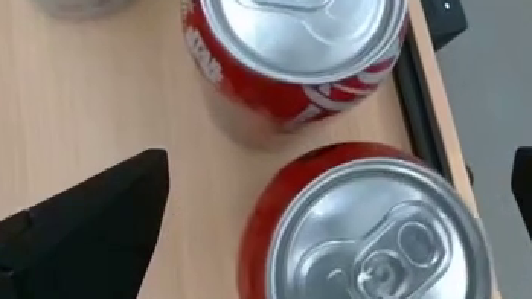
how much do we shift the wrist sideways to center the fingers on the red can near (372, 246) Roughly 0.6 centimeters to the right.
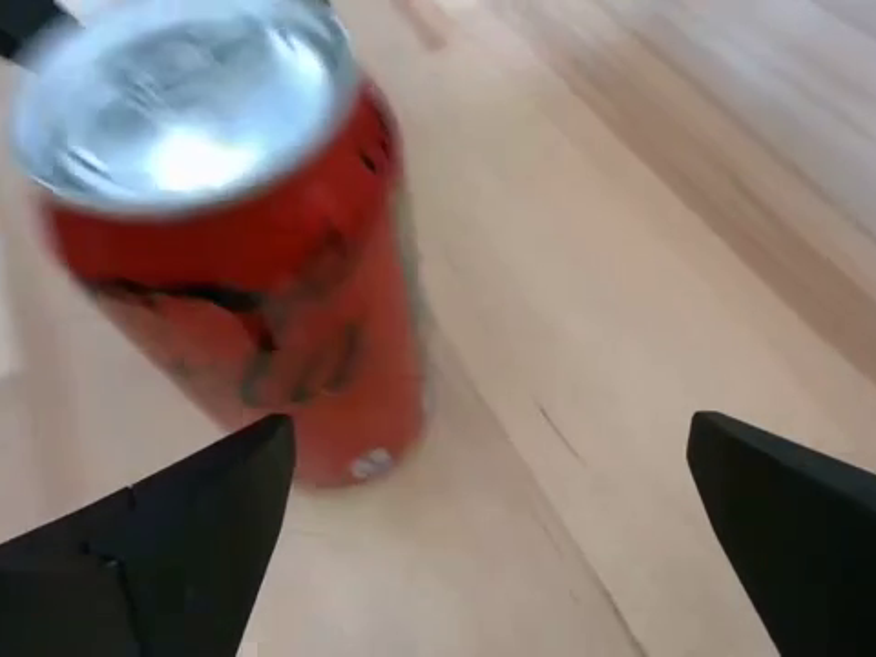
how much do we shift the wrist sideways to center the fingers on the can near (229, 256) Roughly 4.5 centimeters to the left.
